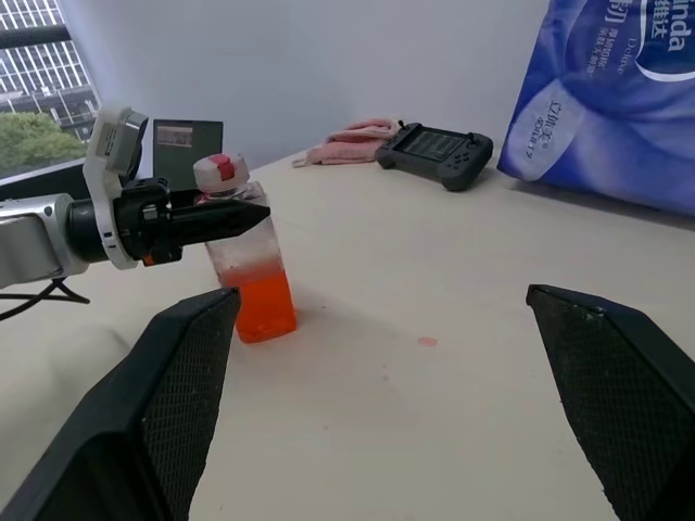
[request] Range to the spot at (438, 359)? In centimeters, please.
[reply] Approx. 31.9 cm
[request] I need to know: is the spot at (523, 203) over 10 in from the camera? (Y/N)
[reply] Y
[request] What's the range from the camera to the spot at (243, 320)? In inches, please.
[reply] Approx. 14.2 in
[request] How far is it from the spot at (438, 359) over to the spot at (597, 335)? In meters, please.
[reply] Approx. 0.251 m
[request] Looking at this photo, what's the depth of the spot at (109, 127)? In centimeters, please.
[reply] Approx. 28.8 cm
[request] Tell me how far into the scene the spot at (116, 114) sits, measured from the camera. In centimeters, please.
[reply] Approx. 28.7 cm
